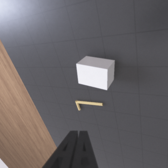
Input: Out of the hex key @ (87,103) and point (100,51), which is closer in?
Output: Between the hex key @ (87,103) and point (100,51), the lens is nearest to point (100,51).
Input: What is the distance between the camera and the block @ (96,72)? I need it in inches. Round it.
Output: Along the camera's viewing axis, the block @ (96,72) is 6 inches out.
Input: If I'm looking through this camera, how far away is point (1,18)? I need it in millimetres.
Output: Seen from the camera, point (1,18) lies at a depth of 226 millimetres.
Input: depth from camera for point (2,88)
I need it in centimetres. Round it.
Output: In this image, the depth of point (2,88) is roughly 187 centimetres.
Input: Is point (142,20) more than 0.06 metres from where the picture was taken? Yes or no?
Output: Yes.
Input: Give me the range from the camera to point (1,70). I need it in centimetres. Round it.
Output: Seen from the camera, point (1,70) lies at a depth of 164 centimetres.
